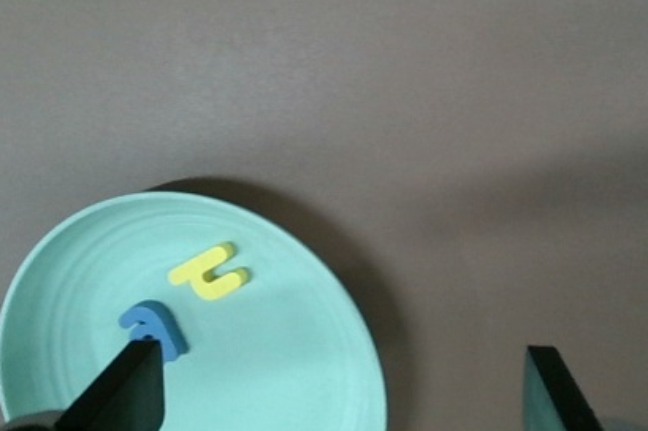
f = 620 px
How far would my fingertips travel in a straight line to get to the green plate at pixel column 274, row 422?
~17.2 cm
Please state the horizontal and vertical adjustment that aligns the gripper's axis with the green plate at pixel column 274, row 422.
left: 4.5 cm, then down: 9.2 cm
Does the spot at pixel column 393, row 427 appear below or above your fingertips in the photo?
below
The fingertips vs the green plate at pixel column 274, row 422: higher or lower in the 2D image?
higher
